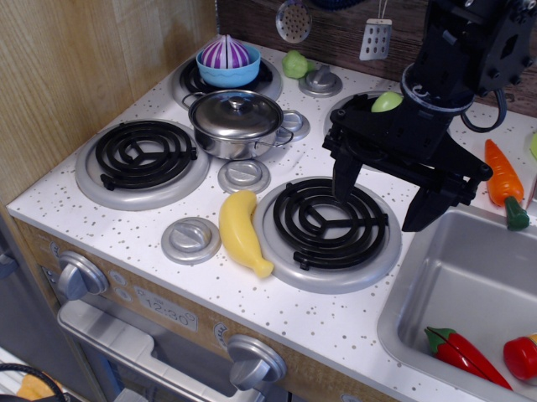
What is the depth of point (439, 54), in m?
0.26
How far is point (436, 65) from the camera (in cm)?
26.0
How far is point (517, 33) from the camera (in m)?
0.23
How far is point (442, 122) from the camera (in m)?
0.28
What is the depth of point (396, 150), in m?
0.31
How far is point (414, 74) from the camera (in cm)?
27.5
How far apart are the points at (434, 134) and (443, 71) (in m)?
0.04
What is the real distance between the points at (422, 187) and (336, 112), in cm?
7.4
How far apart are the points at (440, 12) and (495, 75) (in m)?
0.04
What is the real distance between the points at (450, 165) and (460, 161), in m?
0.008
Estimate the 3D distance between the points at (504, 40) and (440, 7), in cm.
4.2
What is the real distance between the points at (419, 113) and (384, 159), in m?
0.05
